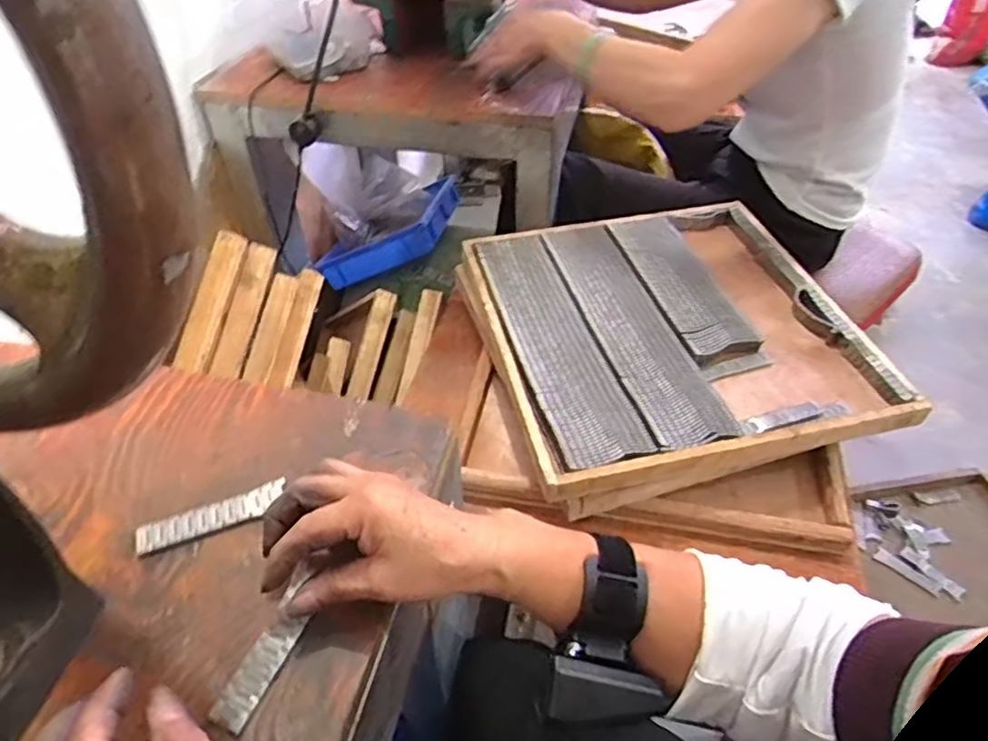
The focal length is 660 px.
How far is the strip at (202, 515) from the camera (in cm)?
41.5
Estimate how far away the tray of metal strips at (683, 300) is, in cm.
76.7
